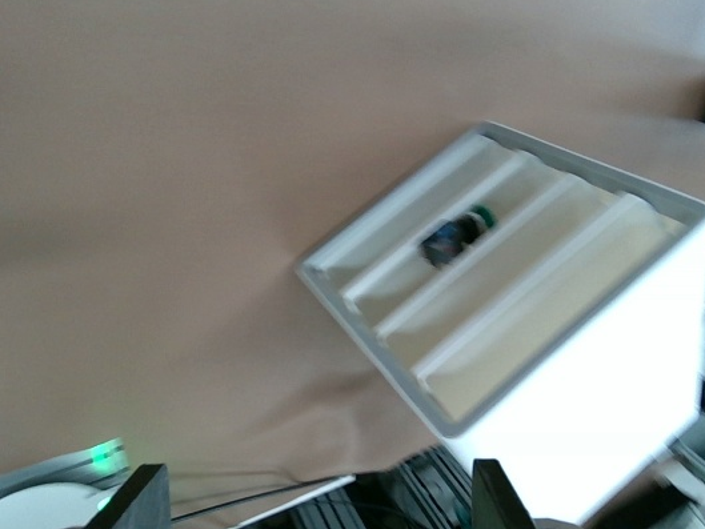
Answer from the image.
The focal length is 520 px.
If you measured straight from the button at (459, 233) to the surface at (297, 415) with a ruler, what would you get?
35.9 centimeters

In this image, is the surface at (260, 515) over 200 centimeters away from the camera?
no

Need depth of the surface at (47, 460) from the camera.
55.9 centimeters

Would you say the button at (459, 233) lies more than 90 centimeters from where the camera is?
no

